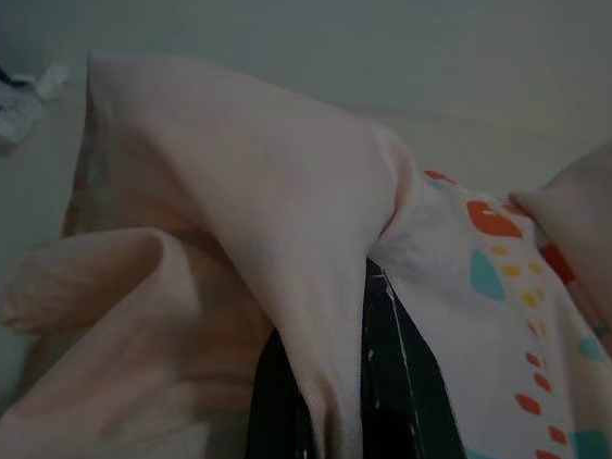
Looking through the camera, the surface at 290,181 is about 89 millimetres away.
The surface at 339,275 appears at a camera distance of 75 millimetres.
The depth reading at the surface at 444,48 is 855 millimetres.
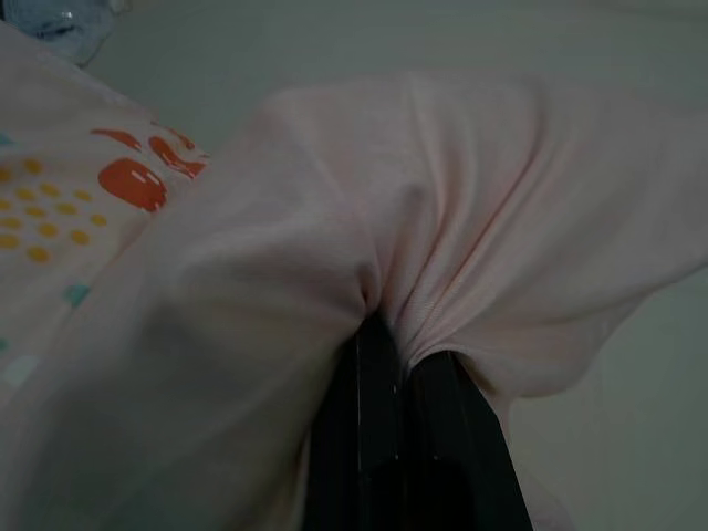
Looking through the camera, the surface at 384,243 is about 91 millimetres away.
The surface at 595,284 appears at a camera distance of 107 millimetres.
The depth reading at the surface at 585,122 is 125 millimetres.
